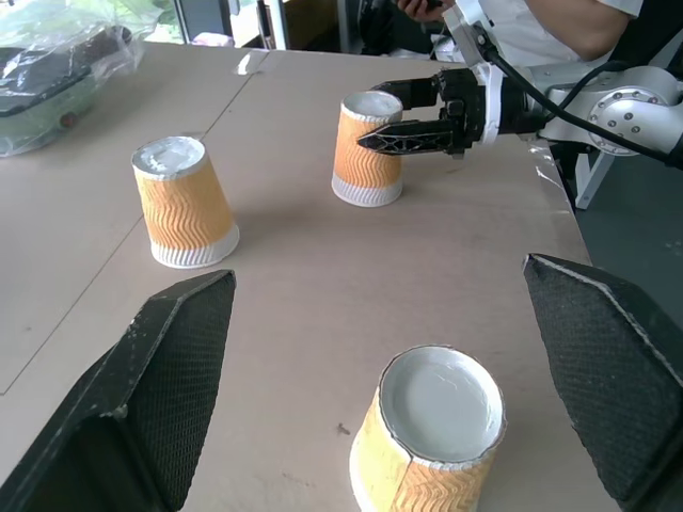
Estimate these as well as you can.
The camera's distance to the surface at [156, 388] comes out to 6.3cm.
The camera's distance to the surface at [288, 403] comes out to 25.2cm.
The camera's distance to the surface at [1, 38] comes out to 47.9cm.
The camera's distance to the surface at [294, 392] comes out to 25.8cm.
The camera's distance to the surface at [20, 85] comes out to 41.7cm.
